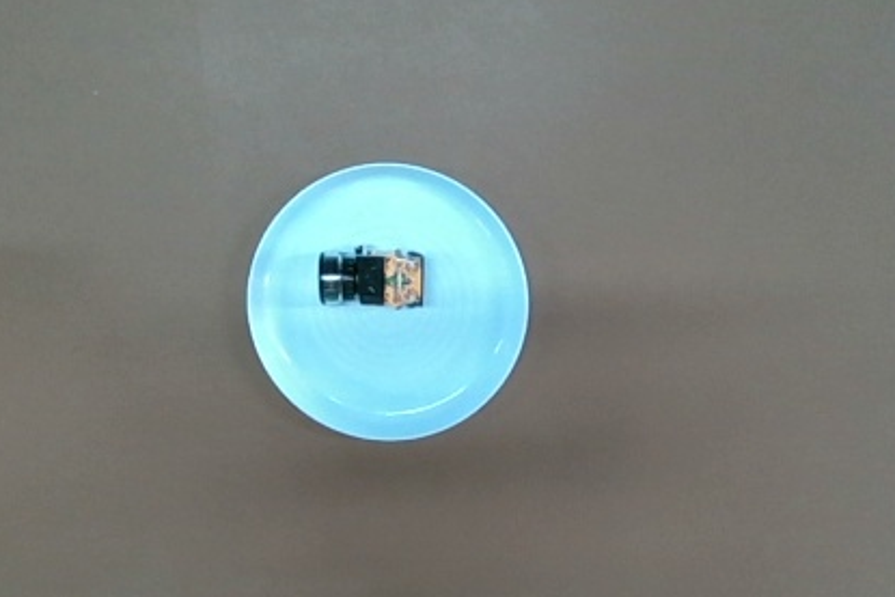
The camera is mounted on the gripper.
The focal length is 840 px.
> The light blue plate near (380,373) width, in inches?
About 7.2 in.
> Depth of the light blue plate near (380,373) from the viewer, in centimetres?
About 58.0 cm.
